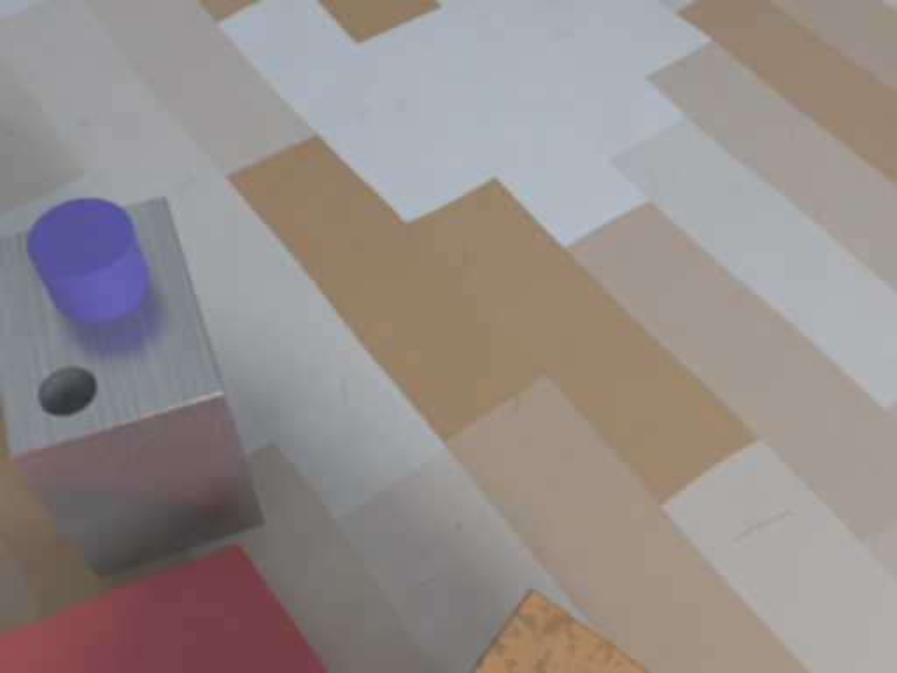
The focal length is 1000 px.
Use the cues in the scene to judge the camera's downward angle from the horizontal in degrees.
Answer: 56°
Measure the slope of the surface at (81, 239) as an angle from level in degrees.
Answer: 0°
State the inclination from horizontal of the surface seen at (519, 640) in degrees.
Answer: 0°
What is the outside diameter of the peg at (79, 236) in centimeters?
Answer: 2 cm
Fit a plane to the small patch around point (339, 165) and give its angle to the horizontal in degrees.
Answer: 0°
